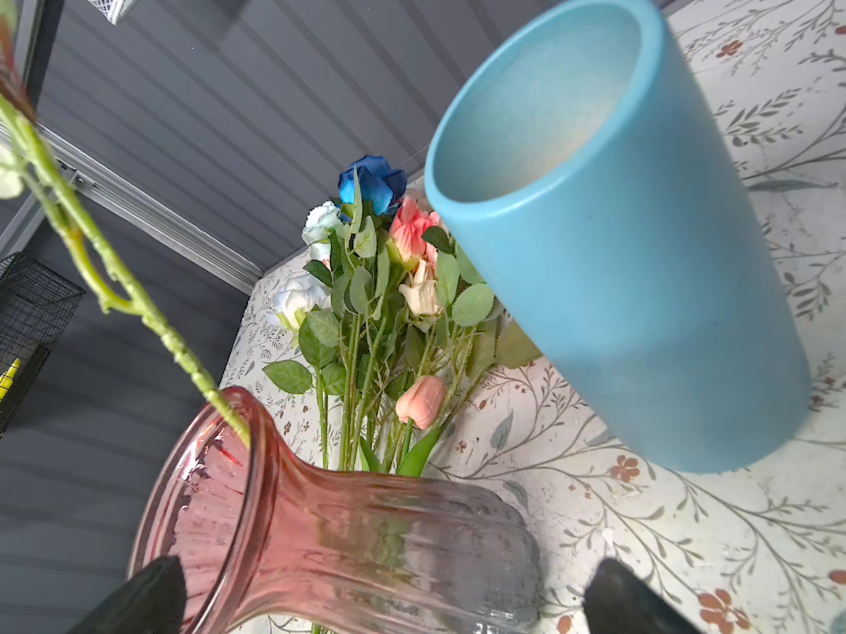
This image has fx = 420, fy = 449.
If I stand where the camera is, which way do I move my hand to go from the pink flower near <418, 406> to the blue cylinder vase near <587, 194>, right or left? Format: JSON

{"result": "right"}

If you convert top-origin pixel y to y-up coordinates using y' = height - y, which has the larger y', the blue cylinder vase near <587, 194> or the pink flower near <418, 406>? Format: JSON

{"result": "the blue cylinder vase"}

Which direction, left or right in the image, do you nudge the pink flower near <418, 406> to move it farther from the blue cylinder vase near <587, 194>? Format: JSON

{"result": "left"}

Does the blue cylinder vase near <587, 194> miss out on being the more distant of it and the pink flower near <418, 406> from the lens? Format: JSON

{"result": "yes"}

